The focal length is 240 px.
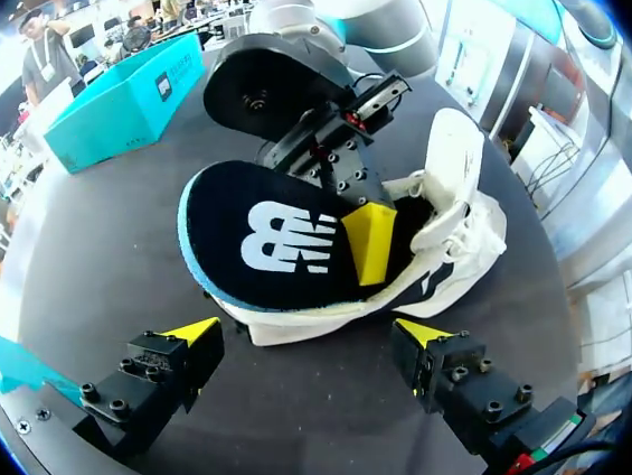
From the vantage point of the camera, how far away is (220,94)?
111mm

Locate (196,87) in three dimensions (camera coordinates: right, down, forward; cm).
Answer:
(-29.1, -36.6, 44.1)

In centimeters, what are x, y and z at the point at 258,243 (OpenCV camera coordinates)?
(-2.2, 0.2, 8.8)

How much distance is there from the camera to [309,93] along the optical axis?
0.127 metres

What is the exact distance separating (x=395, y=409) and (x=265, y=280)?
176 millimetres

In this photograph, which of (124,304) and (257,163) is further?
(257,163)

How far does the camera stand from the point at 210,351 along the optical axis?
90 millimetres

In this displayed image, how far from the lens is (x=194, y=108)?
1.265 feet

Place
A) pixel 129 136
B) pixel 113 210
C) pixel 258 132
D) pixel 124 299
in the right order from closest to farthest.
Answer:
pixel 258 132 < pixel 124 299 < pixel 113 210 < pixel 129 136

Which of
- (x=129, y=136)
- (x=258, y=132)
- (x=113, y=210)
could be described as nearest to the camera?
(x=258, y=132)

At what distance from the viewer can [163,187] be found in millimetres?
277

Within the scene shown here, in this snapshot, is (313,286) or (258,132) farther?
(258,132)

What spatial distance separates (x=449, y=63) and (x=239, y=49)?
3354mm

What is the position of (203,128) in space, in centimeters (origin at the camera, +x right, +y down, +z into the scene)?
(-19.4, -18.8, 34.4)

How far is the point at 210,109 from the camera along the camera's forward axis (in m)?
0.118

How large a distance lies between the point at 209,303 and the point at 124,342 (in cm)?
11.9

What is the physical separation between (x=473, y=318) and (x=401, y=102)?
0.401m

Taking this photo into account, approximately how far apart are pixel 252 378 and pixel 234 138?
319mm

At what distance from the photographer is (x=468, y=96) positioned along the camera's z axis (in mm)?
2029

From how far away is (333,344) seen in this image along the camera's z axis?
0.190 meters

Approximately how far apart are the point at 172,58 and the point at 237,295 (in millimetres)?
544

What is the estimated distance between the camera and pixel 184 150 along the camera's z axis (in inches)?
12.38

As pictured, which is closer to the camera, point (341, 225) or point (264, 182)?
point (264, 182)
